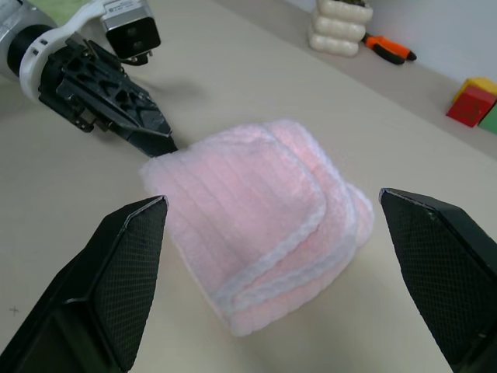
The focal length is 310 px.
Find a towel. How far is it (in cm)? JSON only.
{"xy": [266, 223], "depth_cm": 20.4}
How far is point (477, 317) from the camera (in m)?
0.061
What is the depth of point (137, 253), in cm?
7.6
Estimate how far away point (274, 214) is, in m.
0.207
